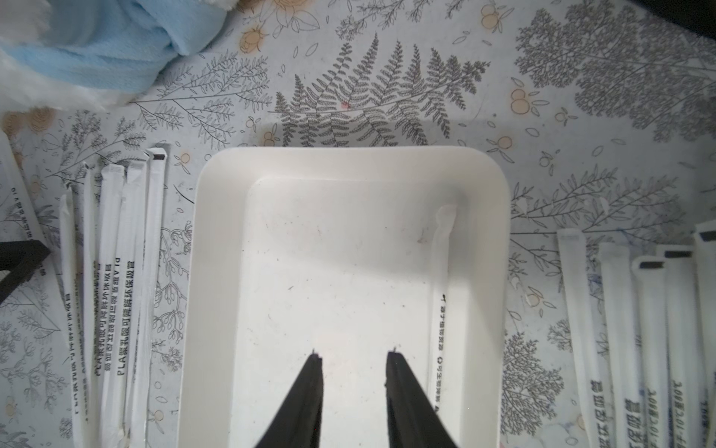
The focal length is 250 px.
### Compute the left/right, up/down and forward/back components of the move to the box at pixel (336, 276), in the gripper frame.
left: 14 mm, down: 24 mm, forward: 83 mm

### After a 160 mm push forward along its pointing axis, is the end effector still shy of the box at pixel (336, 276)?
no

